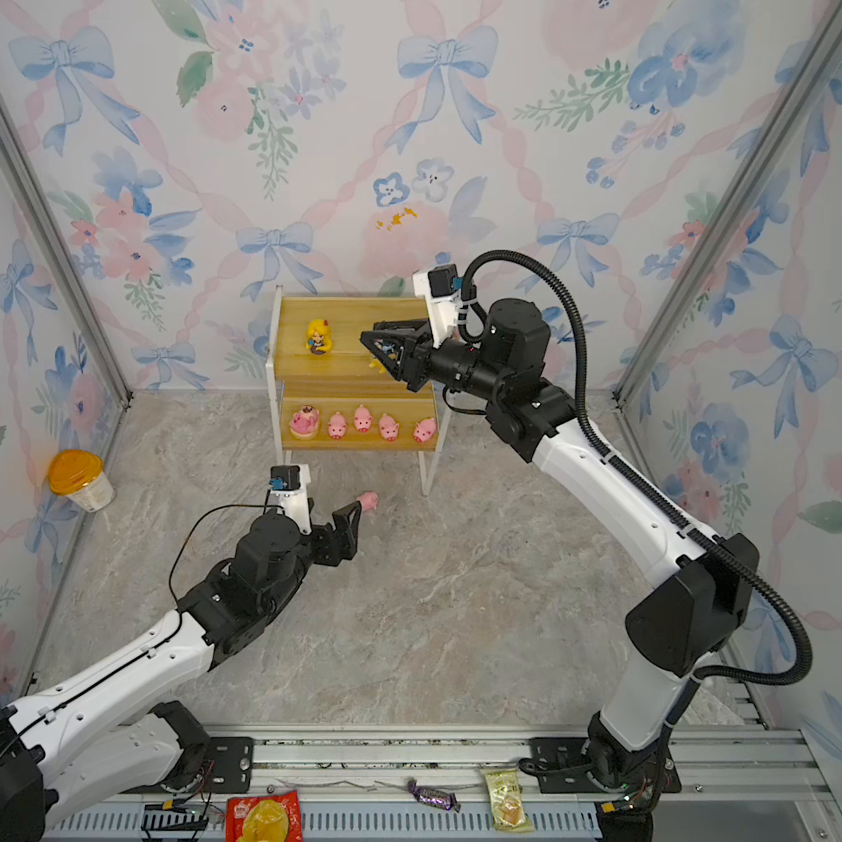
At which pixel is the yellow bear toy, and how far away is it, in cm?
(318, 330), 78.7 cm
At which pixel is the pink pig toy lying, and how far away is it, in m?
(389, 429), 0.928 m
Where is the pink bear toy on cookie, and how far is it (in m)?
(304, 424), 0.924 m
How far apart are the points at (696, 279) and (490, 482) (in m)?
0.543
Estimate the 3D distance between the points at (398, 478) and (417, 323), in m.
0.459
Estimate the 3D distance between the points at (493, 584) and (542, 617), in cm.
9.5
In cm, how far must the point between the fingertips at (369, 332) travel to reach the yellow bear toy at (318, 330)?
10.9
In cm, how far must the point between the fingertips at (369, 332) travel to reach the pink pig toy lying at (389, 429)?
25.5
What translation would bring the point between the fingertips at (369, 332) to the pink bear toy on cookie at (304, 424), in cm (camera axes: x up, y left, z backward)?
-11.3, 10.5, -21.6
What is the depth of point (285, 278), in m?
1.039
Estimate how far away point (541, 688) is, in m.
0.831
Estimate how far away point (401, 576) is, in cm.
95.3
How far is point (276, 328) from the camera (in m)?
0.828
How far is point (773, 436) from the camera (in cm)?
84.0
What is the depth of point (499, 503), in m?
1.052
